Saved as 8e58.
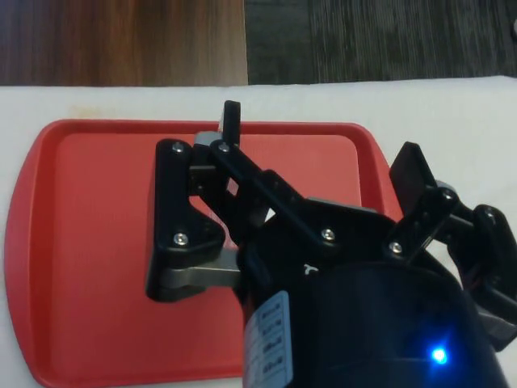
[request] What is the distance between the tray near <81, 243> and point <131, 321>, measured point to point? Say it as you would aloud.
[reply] nine centimetres
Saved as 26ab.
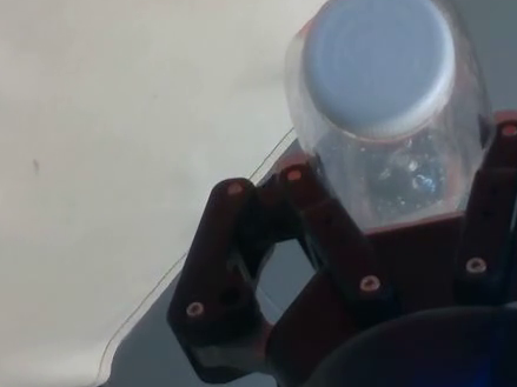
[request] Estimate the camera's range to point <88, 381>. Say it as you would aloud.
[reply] seventy-four centimetres
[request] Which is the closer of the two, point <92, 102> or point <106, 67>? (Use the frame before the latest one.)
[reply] point <92, 102>
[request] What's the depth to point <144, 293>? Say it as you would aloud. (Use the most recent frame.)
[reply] seventy-one centimetres
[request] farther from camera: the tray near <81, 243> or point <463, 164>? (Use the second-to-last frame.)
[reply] point <463, 164>
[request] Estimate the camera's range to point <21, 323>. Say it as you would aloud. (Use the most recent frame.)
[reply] fifty-nine centimetres
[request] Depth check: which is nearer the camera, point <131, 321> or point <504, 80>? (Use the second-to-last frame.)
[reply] point <131, 321>
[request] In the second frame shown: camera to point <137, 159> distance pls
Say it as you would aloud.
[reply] fifty-four centimetres
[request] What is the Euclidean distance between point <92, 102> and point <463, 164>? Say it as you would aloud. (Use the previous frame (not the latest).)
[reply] forty-three centimetres
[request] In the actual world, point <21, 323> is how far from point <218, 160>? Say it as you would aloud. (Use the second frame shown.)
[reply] twenty-one centimetres
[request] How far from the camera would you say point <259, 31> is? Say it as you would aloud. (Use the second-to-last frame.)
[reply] one hundred forty-three centimetres
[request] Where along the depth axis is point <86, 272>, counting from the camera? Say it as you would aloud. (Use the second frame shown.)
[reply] sixty-one centimetres
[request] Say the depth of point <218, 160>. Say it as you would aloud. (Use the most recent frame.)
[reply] sixty-two centimetres
